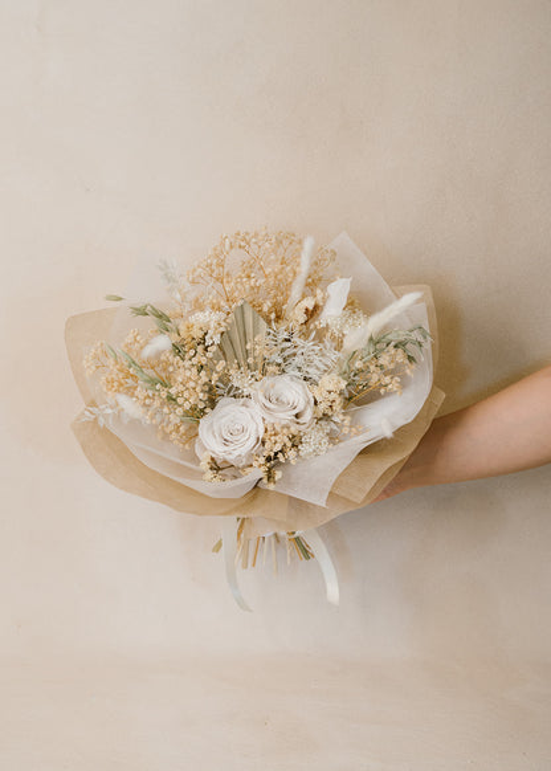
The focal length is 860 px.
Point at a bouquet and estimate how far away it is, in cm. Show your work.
Pixel: (261, 388)
Edges: (86, 407), (431, 372)
Size in pixels = √((431 − 86)² + (407 − 372)²) = 347 px
True size ≈ 29.0 cm
Distance from the camera = focal length × true size ÷ size in pixels = 860 × 29.0 ÷ 347 = 71.9 cm
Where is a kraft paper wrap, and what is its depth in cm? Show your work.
Pixel: (256, 500)
Edges: (73, 431), (399, 468)
Size in pixels = √((399 − 73)² + (468 − 431)²) = 328 px
True size ≈ 27.7 cm
Distance from the camera = focal length × true size ÷ size in pixels = 860 × 27.7 ÷ 328 = 72.6 cm
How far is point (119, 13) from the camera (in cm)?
85.1
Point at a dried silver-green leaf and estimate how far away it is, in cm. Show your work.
Pixel: (243, 337)
Edges: (239, 364), (248, 304)
Size in pixels = √((248 − 239)² + (364 − 304)²) = 61 px
True size ≈ 5.2 cm
Distance from the camera = focal length × true size ÷ size in pixels = 860 × 5.2 ÷ 61 = 73.3 cm
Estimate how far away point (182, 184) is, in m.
0.86
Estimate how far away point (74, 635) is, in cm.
89.8
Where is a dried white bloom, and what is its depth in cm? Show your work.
Pixel: (301, 274)
Edges: (288, 314), (311, 236)
Size in pixels = √((311 − 288)² + (314 − 236)²) = 81 px
True size ≈ 7.0 cm
Distance from the camera = focal length × true size ÷ size in pixels = 860 × 7.0 ÷ 81 = 74.3 cm
